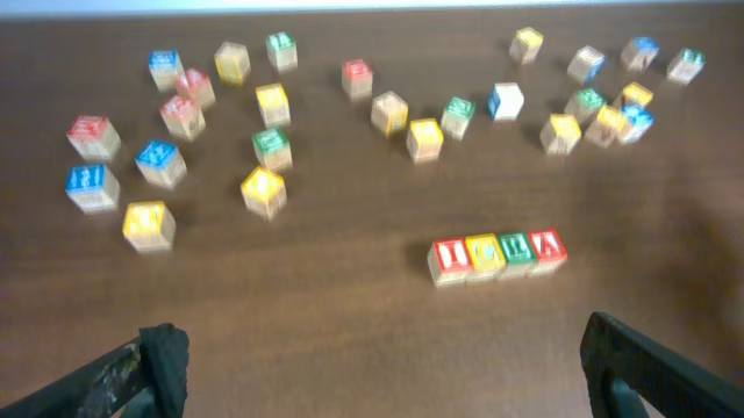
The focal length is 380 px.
### Project the centers of the green block @ [460, 106] and the yellow-faced wooden block @ [262, 185] onto the image's horizontal axis. Which end of the resulting interval, left or right, comes from the green block @ [460, 106]?
right

### Scanning the image from left to right, is the yellow-faced wooden block @ [262, 185] passed before the green block @ [460, 106]?
yes

